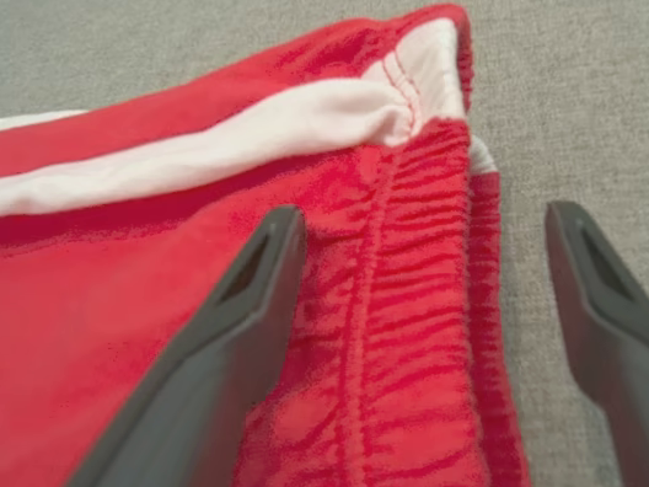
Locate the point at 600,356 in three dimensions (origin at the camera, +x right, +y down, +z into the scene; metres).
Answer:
(0.037, 0.015, 0.080)

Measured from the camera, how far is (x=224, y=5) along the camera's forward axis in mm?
253

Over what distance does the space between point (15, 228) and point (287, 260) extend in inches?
4.26

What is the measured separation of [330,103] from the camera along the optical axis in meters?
0.124

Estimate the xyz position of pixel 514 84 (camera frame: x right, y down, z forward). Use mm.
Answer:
(56, -47, 170)

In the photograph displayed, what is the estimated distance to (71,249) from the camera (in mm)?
164

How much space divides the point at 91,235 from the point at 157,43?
0.118 m

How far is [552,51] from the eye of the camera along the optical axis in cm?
17.3

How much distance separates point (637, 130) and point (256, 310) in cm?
11.5

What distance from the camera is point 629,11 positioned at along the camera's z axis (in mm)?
172

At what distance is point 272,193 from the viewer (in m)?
0.132

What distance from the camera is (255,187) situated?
0.137 m

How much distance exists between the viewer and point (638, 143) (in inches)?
5.69

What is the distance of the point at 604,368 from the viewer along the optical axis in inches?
3.09

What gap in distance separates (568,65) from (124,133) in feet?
0.409

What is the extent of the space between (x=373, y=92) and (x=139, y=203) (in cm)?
6.7

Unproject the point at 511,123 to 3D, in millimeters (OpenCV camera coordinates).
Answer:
(52, -33, 161)
